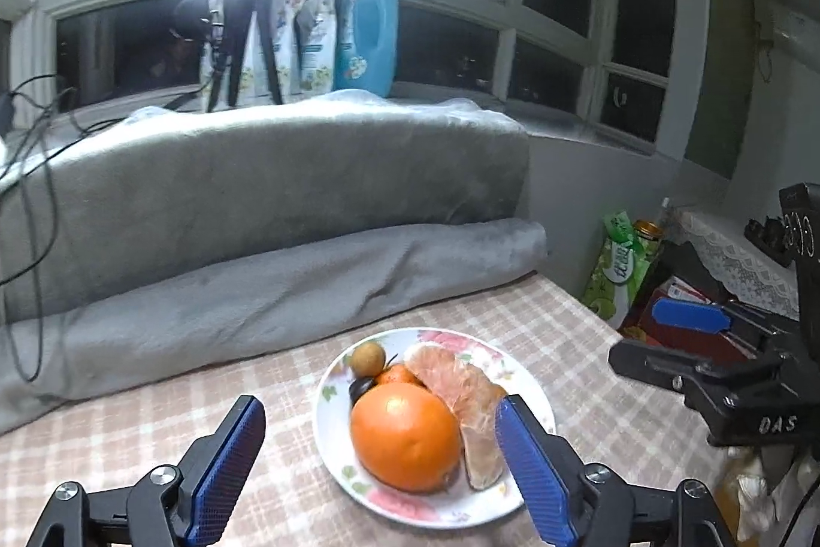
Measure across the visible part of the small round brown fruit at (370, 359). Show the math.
Physical size ~ 2.8 cm
Edge pixels: (351, 369), (384, 352)
Size in the image = sqrt((384 - 351)**2 + (369 - 352)**2) = 37 px
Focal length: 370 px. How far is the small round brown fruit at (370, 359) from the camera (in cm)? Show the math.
Depth = focal length * physical size / size in the image = 370 * 2.8 / 37 = 28.0 cm
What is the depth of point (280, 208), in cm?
32.0
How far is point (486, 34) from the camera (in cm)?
110.5
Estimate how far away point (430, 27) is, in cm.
100.6
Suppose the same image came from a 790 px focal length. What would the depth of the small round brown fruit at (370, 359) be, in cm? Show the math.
Depth = focal length * physical size / size in the image = 790 * 2.8 / 37 = 59.8 cm
